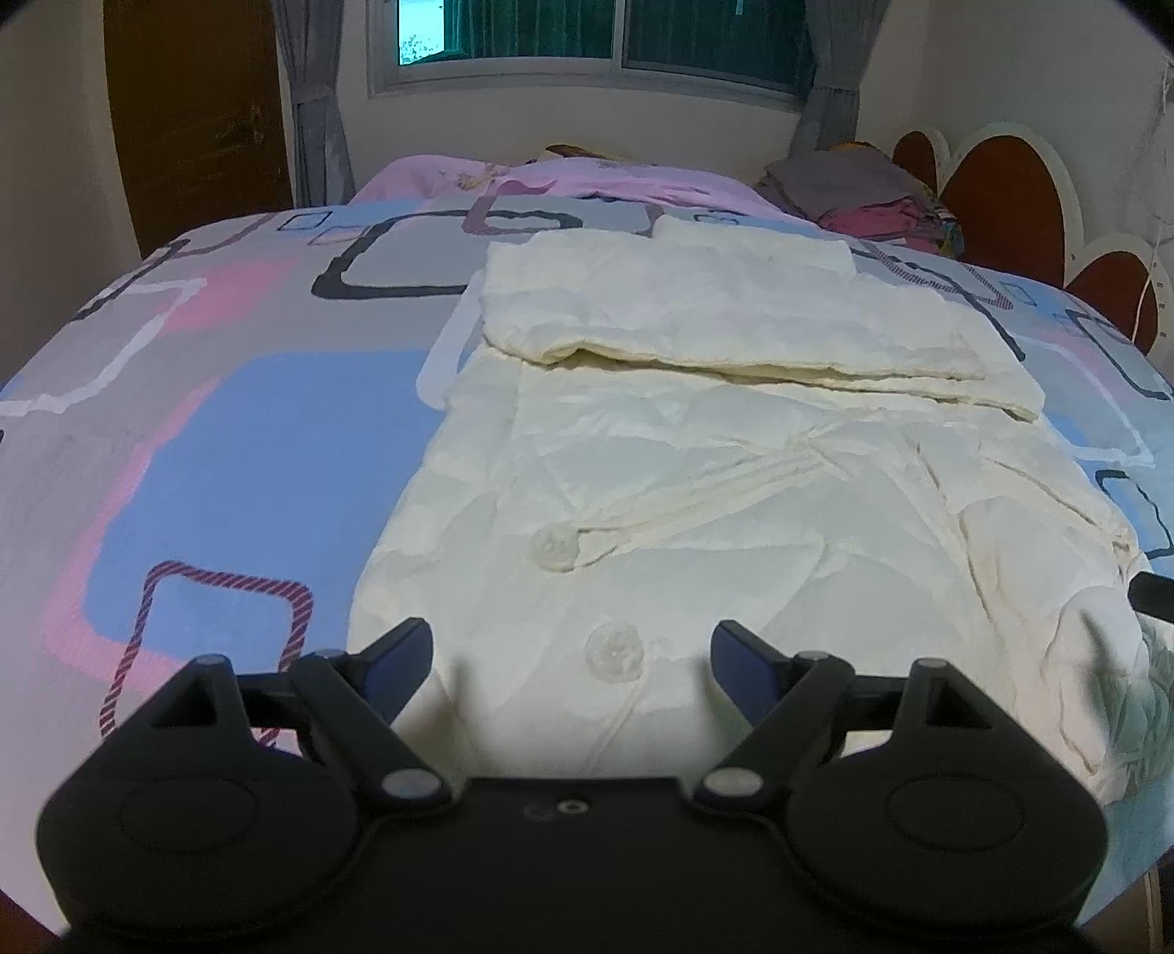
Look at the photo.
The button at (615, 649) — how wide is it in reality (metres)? 0.022
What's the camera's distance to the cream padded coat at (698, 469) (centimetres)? 26.8
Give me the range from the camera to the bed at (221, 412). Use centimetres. 32.6
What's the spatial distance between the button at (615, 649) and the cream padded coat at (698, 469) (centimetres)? 11.1
